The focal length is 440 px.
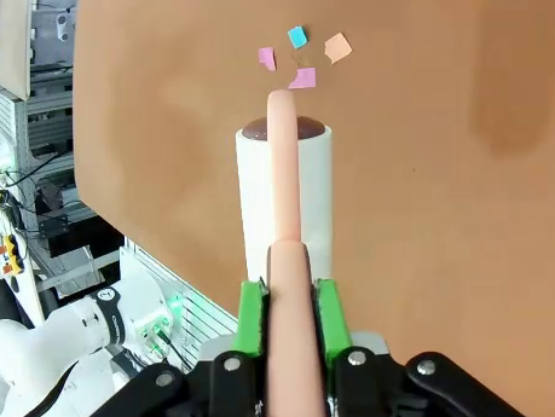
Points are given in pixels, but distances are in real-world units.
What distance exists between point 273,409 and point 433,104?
12.74 inches

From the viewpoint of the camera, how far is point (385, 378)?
0.107 metres

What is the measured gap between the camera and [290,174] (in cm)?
16.9

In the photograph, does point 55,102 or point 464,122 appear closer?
point 464,122

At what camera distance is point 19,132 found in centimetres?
151.0

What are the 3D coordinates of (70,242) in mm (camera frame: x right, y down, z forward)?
(-1146, 184, 2231)

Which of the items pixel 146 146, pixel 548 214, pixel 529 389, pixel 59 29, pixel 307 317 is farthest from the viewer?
pixel 59 29

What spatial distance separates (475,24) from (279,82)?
0.729 feet

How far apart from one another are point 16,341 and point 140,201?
36.7 cm

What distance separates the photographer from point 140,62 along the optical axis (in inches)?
24.84

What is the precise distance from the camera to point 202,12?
51.9cm

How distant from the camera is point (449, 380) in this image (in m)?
0.099

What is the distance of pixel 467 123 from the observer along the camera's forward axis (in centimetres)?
34.5

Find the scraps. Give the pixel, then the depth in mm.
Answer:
[306, 77], 442 mm

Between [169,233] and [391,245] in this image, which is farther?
[169,233]

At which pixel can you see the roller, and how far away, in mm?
(285, 191), 170 mm

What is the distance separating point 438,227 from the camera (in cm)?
38.7

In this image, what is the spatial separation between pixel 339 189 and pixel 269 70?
155mm

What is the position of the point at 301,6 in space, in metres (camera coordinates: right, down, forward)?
(0.024, -0.211, 0.423)
